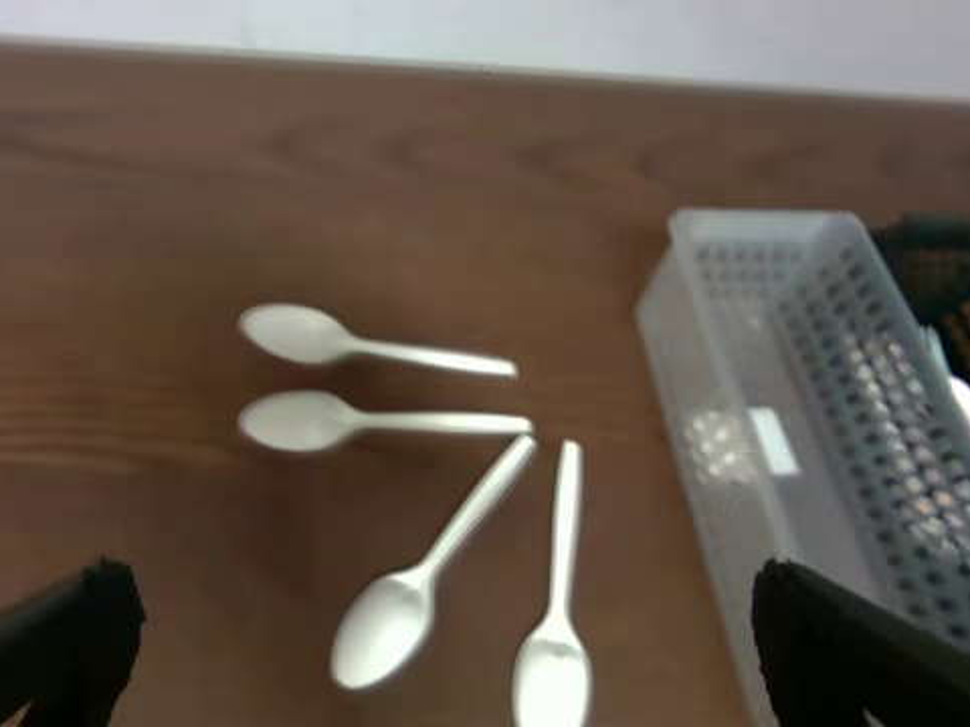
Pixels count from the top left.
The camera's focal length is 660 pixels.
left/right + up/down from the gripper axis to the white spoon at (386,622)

2.6 centimeters to the left, then 19.3 centimeters down

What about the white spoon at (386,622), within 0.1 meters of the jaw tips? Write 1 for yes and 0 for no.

0

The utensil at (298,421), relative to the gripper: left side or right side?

left

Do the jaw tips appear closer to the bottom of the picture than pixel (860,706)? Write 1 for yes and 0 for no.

0

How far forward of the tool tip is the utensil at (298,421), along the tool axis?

25.6 centimeters

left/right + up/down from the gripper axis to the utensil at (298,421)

8.2 centimeters to the left, then 12.4 centimeters down

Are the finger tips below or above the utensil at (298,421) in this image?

below

